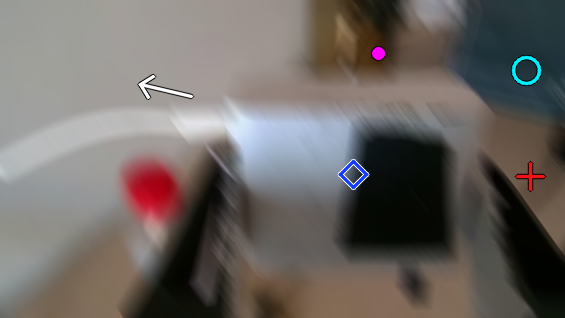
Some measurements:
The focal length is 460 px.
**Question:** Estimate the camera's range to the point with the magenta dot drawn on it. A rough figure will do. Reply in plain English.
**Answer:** From where the picture was taken, the point with the magenta dot drawn on it is about 65 centimeters away.

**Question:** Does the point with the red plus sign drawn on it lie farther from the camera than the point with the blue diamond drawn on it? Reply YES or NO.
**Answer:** YES.

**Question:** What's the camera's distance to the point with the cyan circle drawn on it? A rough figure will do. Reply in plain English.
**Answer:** From the lens, the point with the cyan circle drawn on it is about 58 centimeters away.

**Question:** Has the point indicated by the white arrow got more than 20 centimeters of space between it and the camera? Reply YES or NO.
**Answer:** YES.

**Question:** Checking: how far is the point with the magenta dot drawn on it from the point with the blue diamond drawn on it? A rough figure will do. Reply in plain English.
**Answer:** The estimated distance from the point with the blue diamond drawn on it to the point with the magenta dot drawn on it is 57 centimeters.

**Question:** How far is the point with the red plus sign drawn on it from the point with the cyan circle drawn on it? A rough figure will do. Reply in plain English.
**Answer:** The point with the cyan circle drawn on it lies at a distance from the point with the red plus sign drawn on it of about 14 centimeters.

